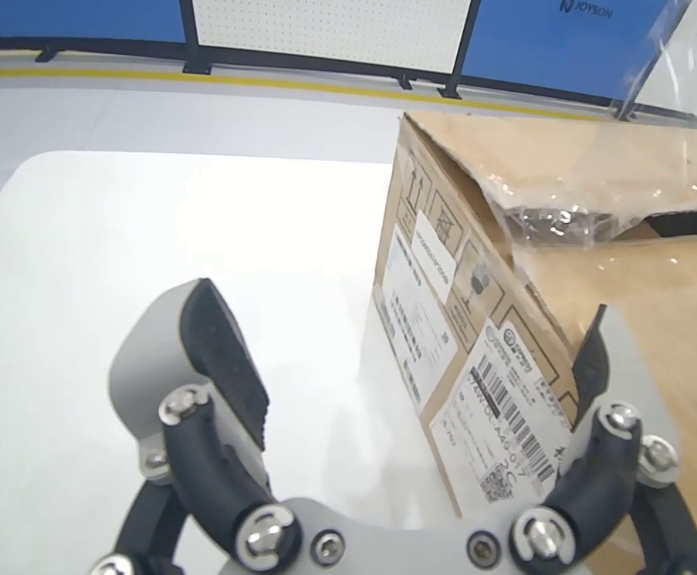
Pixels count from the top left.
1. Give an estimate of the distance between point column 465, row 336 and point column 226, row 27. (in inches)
Around 93.5 in.
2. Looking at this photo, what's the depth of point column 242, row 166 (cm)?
Its depth is about 44.6 cm.
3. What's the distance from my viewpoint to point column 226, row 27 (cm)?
It's 197.9 cm away.
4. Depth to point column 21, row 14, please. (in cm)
Somewhere near 181.7 cm.
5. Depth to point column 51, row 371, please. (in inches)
Around 10.6 in.
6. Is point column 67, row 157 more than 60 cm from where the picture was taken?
no
